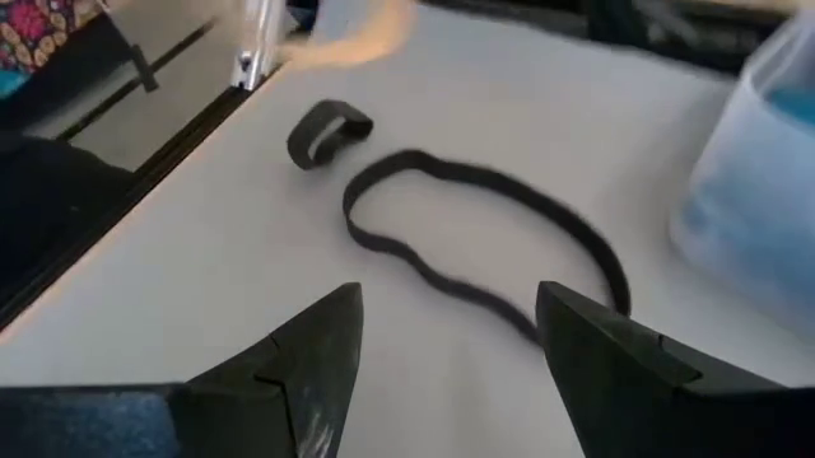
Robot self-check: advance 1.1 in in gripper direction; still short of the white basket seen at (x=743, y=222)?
yes
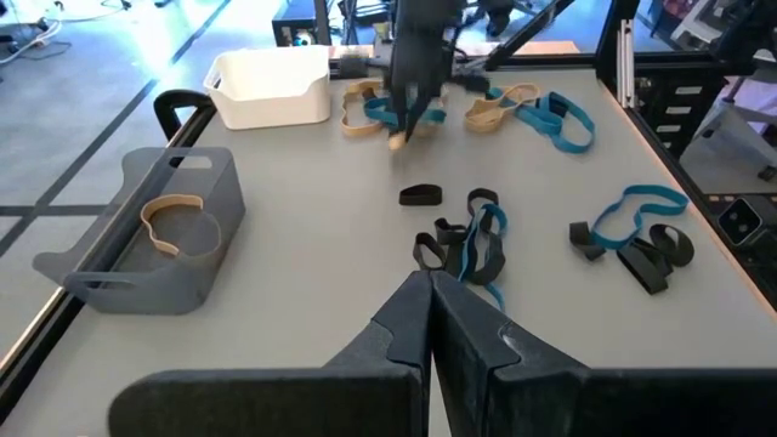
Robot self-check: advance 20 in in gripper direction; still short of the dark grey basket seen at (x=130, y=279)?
no
